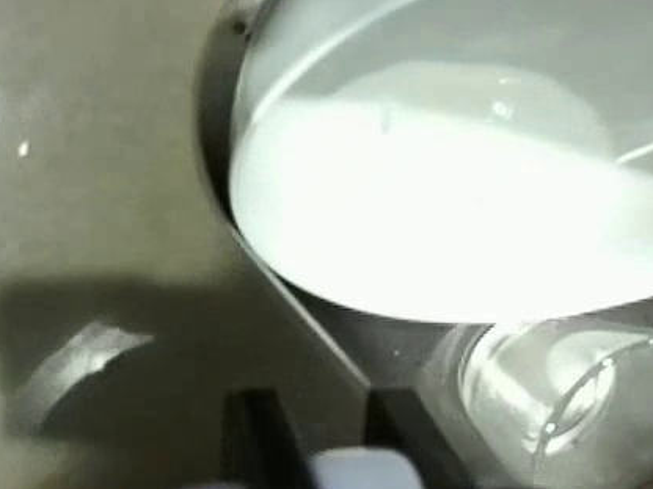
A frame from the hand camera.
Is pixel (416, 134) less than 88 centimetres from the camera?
Yes

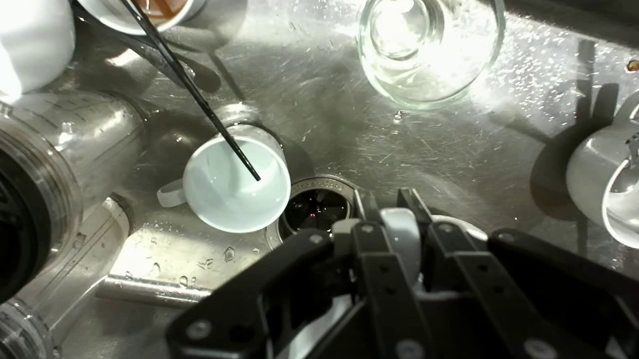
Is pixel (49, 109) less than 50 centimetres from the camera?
Yes

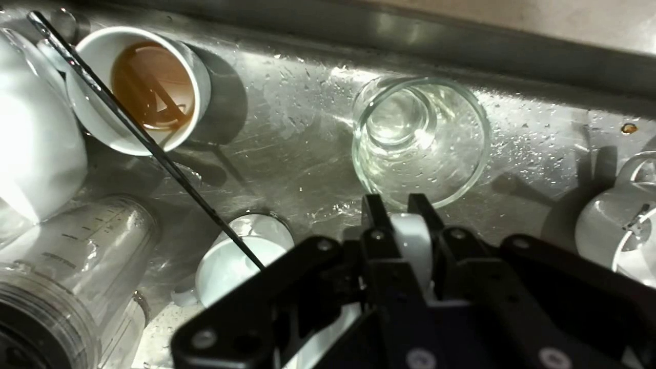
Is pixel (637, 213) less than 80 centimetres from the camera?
Yes

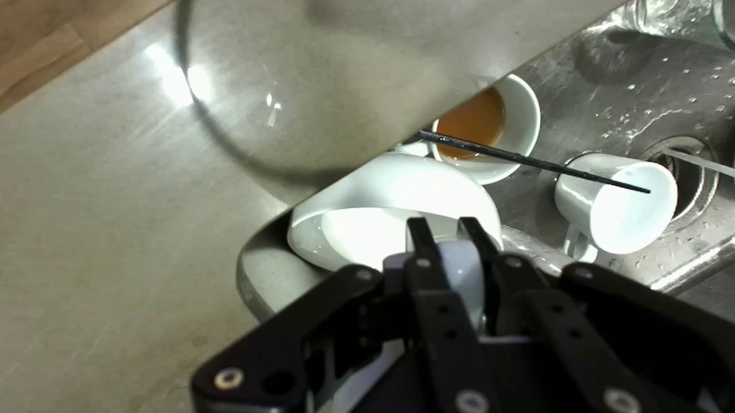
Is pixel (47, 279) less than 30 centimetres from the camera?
Yes

